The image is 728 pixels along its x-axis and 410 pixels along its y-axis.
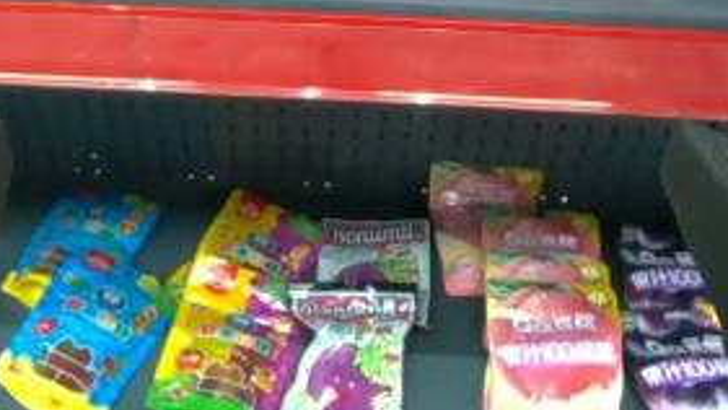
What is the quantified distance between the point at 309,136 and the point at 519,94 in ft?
1.477

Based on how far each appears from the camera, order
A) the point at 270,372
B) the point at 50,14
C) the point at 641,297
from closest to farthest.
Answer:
the point at 50,14, the point at 270,372, the point at 641,297

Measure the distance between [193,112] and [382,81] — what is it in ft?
1.489

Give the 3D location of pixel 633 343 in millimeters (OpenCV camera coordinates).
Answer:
(233, 121, 770)

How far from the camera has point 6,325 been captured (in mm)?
732

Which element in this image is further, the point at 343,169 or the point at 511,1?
the point at 343,169

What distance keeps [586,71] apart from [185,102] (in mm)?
492

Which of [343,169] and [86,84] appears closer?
[86,84]

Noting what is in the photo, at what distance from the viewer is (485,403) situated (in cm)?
72.0

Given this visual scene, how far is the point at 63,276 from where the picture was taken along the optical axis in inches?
28.65

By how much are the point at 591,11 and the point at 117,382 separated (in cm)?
48.3

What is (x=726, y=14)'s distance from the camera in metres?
0.403

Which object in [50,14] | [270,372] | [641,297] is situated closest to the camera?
[50,14]

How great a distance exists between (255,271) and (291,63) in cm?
40.4

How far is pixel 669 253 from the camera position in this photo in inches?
32.74

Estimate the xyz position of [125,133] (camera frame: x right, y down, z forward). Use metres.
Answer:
(-0.242, -0.071, 0.832)

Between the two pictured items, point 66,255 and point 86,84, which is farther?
point 66,255

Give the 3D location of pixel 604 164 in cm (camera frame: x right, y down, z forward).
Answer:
(23.3, -3.9, 85.6)

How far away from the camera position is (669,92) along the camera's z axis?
1.335 ft

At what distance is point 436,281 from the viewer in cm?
80.5

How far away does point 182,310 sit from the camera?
28.94 inches

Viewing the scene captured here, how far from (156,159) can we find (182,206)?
56 millimetres

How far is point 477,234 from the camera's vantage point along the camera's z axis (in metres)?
0.834
